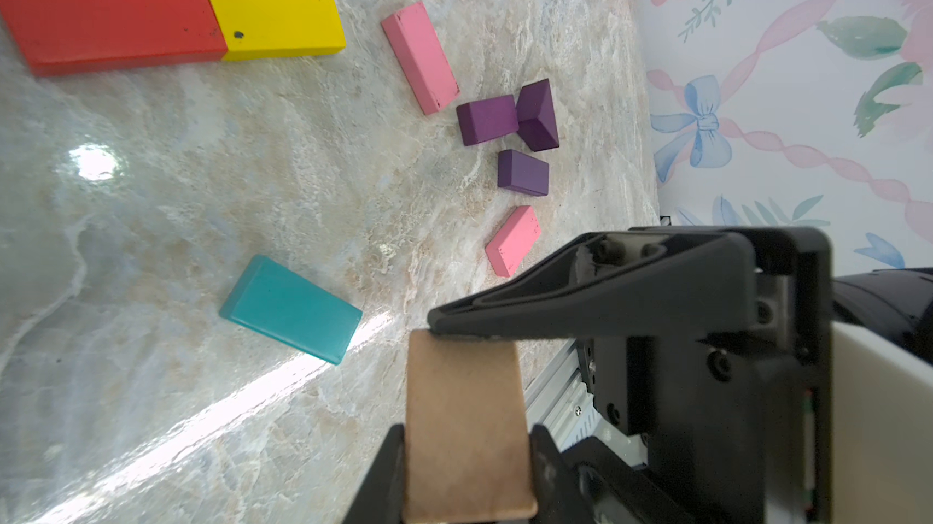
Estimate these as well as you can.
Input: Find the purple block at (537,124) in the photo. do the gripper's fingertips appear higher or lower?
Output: lower
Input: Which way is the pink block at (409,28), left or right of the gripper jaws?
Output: left
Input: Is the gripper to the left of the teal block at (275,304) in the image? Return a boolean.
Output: false
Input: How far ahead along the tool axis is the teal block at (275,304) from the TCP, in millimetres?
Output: 77 millimetres
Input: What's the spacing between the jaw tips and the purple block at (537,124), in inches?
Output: 10.7 inches
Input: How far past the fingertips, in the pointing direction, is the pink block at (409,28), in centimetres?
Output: 19.7 centimetres
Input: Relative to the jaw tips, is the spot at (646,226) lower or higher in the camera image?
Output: higher
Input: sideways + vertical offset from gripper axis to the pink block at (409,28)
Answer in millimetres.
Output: 37 millimetres left / 90 millimetres up
